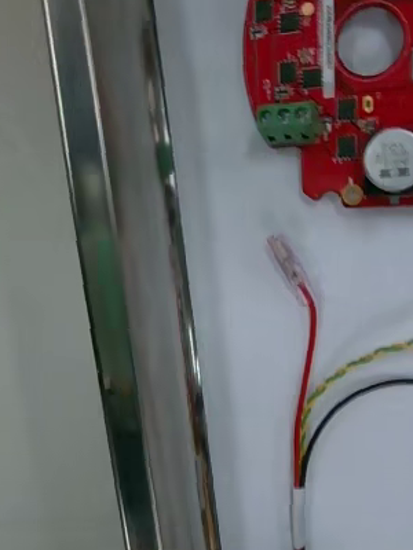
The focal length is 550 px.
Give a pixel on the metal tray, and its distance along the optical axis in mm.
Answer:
(128,301), 154 mm

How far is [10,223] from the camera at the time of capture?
19.1 centimetres

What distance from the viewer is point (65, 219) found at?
187 millimetres

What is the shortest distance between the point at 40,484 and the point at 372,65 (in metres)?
0.18

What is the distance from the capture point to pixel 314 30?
0.16m

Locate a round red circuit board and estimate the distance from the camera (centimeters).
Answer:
[402,39], 15.4 centimeters

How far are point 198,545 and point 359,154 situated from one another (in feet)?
0.45

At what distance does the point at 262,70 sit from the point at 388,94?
0.124ft

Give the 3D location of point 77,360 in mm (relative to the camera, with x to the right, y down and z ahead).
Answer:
(-45, 30, 191)

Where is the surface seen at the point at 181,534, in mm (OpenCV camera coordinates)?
(-8, 83, 168)

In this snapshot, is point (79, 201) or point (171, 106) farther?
point (171, 106)

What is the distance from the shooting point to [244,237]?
0.571ft

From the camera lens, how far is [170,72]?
173mm

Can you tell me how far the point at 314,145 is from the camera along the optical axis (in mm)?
163

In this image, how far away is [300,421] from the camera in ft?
0.58

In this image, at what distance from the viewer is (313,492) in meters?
0.18

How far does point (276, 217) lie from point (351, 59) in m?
0.05

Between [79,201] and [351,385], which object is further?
[351,385]
